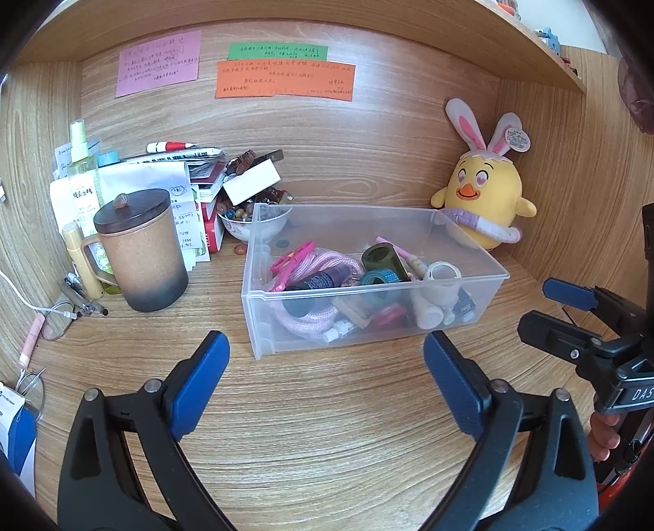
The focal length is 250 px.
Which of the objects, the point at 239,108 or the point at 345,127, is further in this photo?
the point at 345,127

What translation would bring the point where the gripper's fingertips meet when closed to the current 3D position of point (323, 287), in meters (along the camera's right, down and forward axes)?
(-0.003, -0.016, 0.074)

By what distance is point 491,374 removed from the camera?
0.646ft

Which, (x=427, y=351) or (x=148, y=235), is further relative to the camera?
(x=148, y=235)

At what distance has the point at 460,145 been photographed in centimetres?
41.1

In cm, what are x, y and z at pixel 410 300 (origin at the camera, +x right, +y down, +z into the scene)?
(6.9, 3.0, 20.0)

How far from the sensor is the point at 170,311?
235 mm

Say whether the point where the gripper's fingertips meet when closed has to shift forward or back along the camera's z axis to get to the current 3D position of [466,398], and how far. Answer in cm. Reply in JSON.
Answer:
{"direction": "back", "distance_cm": 6.5}

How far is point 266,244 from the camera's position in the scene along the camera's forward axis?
1.065 feet

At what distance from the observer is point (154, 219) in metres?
0.189

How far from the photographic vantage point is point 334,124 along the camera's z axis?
354 millimetres

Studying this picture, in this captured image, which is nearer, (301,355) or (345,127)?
(301,355)

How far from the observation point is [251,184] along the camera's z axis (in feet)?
1.004

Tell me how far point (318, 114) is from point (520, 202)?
349 millimetres

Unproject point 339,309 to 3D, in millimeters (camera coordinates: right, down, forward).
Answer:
(10, 34, 188)

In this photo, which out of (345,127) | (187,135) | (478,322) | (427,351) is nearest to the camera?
(427,351)

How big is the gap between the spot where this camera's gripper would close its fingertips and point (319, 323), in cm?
6.4

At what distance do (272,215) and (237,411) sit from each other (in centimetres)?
22.3

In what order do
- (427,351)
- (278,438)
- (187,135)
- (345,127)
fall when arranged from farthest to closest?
(345,127) → (187,135) → (278,438) → (427,351)

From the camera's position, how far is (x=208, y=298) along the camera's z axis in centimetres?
26.0

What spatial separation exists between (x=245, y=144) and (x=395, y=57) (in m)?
0.285

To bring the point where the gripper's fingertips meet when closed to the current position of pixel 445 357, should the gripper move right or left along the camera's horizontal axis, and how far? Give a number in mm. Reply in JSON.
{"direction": "right", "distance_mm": 48}

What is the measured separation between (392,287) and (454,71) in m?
0.438

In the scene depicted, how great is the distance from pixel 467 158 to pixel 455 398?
0.423 metres

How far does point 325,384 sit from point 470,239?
0.234 metres

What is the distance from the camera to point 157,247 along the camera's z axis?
0.664ft

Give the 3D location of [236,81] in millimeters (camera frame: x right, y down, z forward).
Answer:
(-133, -268, 278)
